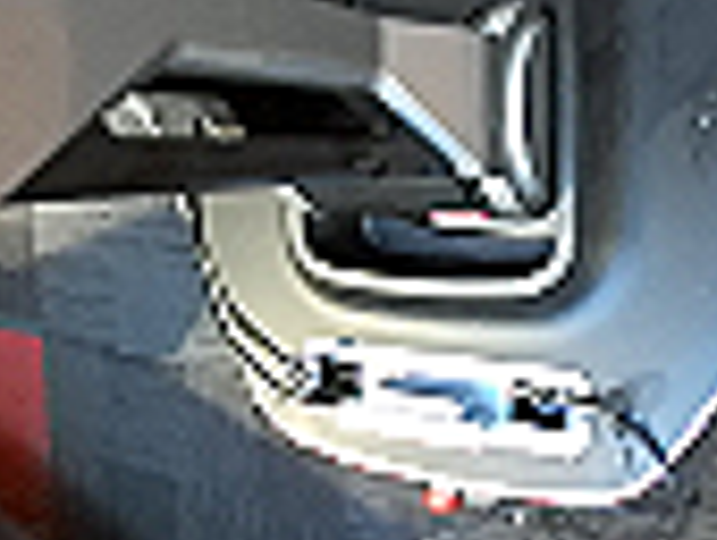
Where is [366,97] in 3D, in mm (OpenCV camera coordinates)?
(4, -79, 335)

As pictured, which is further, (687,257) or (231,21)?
(687,257)

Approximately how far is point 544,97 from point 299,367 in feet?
0.929

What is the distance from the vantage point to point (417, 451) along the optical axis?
495mm

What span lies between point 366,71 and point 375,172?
0.047 m

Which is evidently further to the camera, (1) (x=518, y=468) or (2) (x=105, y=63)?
(1) (x=518, y=468)

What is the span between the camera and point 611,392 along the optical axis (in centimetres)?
43.9

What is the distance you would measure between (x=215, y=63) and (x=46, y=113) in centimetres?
6.5

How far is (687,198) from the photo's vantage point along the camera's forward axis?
16.15 inches

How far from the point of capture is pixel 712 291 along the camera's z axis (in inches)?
15.89

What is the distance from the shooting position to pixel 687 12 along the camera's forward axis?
0.409 metres

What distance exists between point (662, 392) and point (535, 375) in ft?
0.258

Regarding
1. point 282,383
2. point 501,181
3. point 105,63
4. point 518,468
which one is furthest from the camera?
point 282,383

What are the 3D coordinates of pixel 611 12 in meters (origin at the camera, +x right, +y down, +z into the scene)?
(0.155, -0.157, 0.434)

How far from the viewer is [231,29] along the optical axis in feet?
0.823

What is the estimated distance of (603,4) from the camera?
437 millimetres

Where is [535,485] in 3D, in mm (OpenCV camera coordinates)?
(112, 136, 459)

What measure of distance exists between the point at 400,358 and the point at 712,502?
423mm

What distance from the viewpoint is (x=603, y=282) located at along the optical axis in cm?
43.9

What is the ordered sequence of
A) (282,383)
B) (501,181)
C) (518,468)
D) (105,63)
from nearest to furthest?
(105,63), (501,181), (518,468), (282,383)

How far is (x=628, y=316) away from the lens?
431 millimetres

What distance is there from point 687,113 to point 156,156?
1.009ft

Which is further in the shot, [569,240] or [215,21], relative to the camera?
[569,240]
